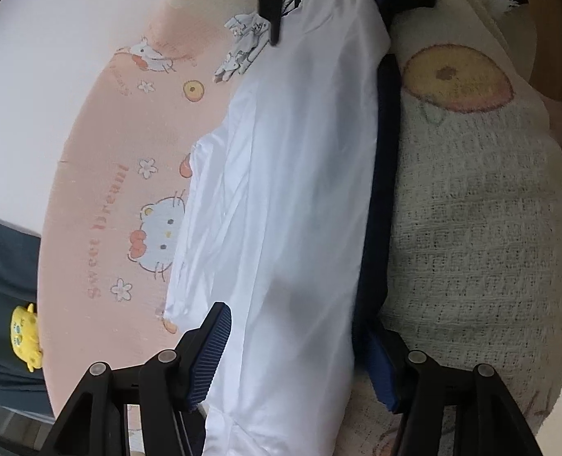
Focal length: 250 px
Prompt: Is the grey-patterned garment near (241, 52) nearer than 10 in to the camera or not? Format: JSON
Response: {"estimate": false}

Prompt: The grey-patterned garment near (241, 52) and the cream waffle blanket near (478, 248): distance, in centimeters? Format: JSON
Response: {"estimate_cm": 50.6}

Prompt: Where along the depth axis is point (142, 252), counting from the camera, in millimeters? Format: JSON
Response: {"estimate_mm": 536}

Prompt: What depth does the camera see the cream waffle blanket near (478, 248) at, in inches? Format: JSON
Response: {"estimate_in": 2.8}

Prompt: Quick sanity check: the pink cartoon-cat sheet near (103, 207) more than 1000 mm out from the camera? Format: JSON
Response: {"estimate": false}

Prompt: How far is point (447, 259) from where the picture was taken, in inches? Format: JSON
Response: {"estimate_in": 3.2}

